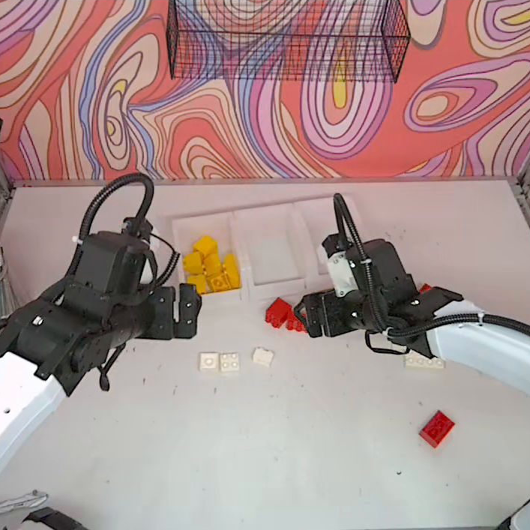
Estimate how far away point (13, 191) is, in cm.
125.2
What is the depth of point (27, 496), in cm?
81.1
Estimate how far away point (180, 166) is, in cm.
126.6
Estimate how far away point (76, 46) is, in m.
1.039
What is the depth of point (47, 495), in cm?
81.3
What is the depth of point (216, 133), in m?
1.199
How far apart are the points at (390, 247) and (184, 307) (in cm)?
27.7
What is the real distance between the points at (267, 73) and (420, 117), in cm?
34.3
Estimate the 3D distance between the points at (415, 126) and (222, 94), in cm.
42.6
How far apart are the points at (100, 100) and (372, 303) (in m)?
0.728
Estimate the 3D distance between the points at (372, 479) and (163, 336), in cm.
42.3
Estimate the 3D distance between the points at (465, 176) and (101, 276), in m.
1.017
